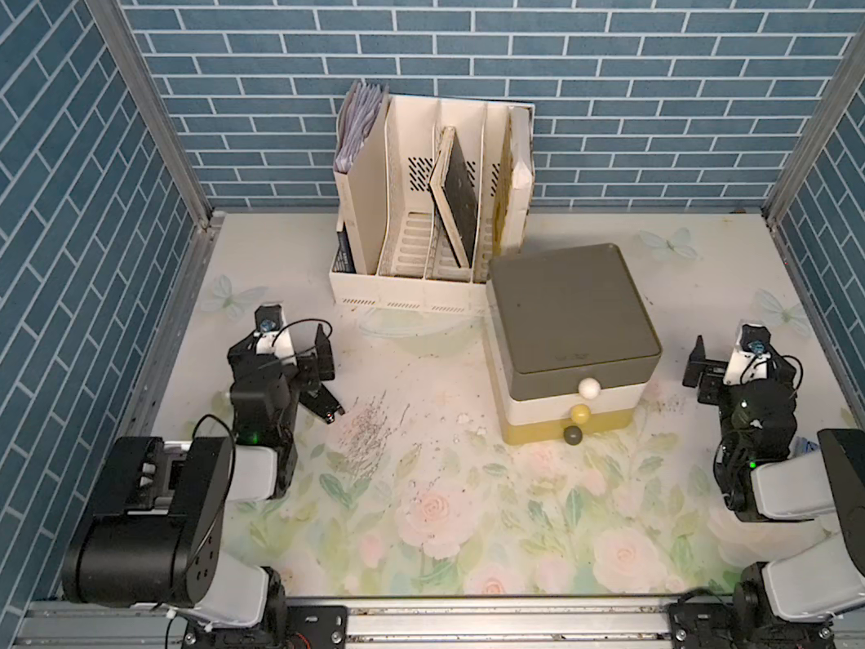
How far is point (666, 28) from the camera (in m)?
0.97
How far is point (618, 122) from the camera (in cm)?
111.4
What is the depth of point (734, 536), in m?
0.84
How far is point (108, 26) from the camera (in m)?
0.94
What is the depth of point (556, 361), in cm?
77.6
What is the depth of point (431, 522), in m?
0.85
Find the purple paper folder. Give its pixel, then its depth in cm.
(365, 101), 97.5 cm
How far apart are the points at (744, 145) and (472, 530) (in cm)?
86.0
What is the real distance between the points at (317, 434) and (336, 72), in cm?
60.0
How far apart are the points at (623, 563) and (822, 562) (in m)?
0.30
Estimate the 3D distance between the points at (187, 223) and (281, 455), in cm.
70.7
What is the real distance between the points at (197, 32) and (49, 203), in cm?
35.8
